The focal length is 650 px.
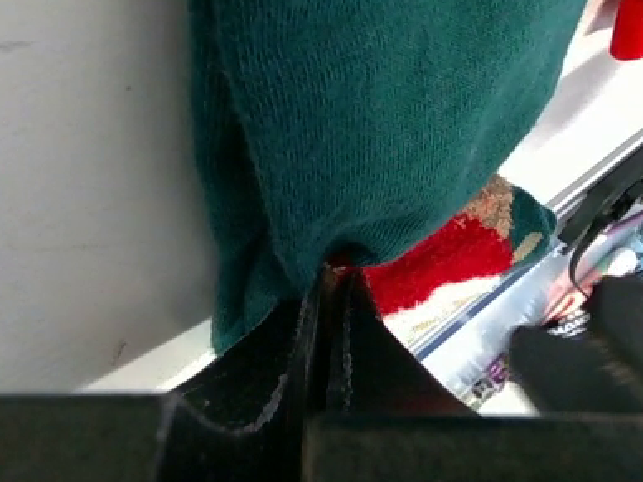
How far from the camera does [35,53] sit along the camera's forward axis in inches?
2.55

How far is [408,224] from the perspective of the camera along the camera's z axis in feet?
0.409

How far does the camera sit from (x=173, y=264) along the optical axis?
113 mm

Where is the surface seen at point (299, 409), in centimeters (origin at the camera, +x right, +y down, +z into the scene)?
(-0.3, 2.0, 7.8)

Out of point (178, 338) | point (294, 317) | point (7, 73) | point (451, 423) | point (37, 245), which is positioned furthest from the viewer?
point (178, 338)

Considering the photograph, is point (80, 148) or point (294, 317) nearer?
point (80, 148)

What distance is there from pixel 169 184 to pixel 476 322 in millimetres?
322

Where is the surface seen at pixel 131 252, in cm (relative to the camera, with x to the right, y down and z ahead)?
(-2.9, 0.2, 10.2)

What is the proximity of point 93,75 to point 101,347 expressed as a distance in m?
0.060

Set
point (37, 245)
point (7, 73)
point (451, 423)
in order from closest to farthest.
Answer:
1. point (451, 423)
2. point (7, 73)
3. point (37, 245)

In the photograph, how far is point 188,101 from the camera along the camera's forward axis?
0.085 meters

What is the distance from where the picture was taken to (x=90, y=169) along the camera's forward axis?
0.270ft

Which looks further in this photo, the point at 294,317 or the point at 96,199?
the point at 294,317

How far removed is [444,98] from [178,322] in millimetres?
68

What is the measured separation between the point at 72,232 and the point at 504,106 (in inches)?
3.29

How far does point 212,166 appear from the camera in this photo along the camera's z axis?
0.094 meters

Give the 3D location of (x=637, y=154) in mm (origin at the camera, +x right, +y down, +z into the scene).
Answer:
(187, -51, 369)

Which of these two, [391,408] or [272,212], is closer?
[391,408]

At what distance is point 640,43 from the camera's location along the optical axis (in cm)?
16.3

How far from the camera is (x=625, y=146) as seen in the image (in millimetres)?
341

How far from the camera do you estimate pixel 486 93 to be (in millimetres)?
113

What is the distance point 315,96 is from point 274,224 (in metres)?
0.023

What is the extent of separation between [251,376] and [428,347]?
26.9cm
